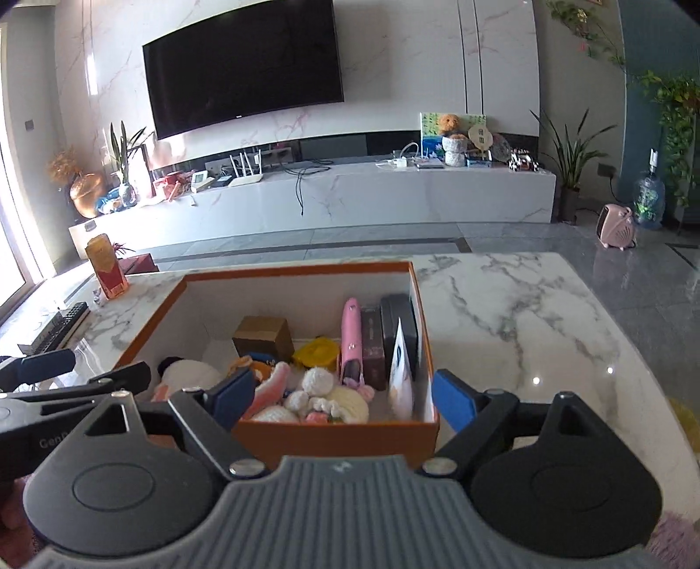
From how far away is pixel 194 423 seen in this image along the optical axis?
7.1cm

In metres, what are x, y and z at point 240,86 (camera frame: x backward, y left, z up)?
(-1.512, 0.587, 1.178)

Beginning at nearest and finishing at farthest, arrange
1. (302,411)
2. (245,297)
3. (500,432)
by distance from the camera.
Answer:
1. (500,432)
2. (302,411)
3. (245,297)

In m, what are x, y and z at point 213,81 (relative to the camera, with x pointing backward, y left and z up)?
(-1.487, 0.759, 1.228)

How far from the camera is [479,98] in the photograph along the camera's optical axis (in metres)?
1.560

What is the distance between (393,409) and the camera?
30.7 cm

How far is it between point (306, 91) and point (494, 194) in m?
1.195

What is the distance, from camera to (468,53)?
1.401 m

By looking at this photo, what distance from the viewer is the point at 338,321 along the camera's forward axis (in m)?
0.433

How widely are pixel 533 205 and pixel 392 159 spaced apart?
0.895 meters

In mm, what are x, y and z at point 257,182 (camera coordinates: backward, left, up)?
(-1747, 500, 640)

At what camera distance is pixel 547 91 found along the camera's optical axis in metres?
1.465

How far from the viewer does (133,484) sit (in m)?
0.044

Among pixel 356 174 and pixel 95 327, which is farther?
pixel 356 174

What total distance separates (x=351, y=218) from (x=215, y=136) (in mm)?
1040

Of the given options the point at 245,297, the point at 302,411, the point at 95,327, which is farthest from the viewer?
the point at 95,327

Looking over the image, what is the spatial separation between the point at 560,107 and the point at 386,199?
4.418 feet

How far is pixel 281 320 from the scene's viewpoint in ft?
1.309

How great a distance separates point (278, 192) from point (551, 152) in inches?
68.67

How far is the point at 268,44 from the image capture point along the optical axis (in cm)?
136.2

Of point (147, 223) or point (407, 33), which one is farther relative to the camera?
point (147, 223)

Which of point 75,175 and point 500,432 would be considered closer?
point 500,432

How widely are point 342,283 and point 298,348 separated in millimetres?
108
